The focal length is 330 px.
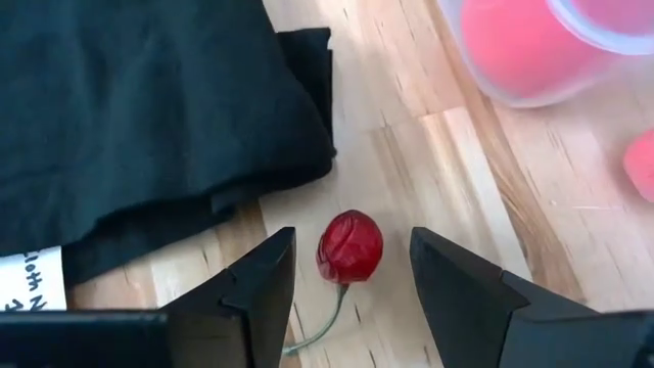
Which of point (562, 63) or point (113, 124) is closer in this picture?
point (562, 63)

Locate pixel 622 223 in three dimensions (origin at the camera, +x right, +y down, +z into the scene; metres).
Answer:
(0.107, 0.013, 0.119)

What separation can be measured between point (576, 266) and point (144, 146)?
154mm

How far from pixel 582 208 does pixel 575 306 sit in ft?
0.26

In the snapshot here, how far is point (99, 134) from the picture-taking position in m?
0.12

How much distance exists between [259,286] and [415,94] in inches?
3.89

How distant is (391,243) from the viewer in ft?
0.39

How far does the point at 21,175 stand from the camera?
0.12 metres

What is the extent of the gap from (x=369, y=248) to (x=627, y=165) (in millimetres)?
100

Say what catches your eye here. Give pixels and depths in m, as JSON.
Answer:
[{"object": "black cloth", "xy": [134, 112], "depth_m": 0.111}, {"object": "small red cherry", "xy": [348, 246], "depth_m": 0.105}]

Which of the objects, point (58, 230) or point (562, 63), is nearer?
point (562, 63)

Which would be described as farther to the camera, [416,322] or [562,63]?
[416,322]

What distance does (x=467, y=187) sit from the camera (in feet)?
0.41

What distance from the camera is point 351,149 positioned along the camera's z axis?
127 millimetres

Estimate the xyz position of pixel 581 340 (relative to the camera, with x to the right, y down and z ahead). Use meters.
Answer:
(0.034, 0.021, 0.044)

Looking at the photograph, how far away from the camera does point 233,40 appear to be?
10.8 cm

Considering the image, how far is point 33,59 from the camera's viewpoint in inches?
5.06

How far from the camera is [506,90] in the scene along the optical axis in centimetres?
11.7
